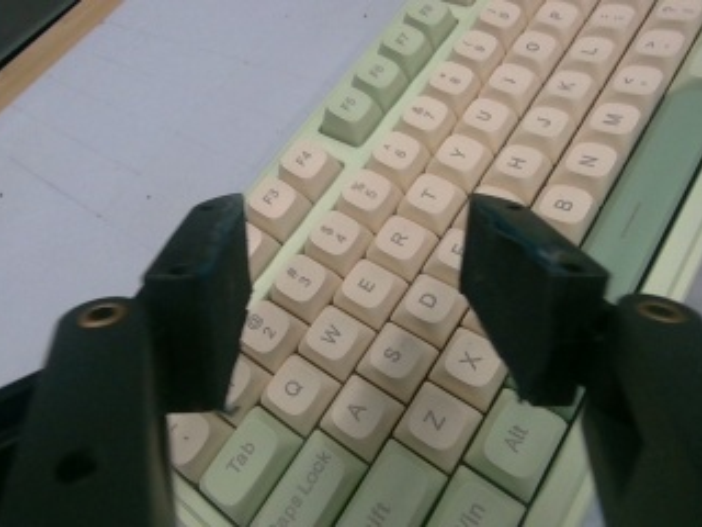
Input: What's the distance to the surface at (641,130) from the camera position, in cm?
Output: 16.0 cm
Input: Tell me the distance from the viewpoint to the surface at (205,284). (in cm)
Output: 7.6 cm
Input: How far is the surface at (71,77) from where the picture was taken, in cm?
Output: 31.2 cm
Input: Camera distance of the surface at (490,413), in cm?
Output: 12.7 cm
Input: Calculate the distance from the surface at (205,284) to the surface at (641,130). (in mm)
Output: 153 mm
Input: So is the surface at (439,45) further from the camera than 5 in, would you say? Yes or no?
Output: Yes
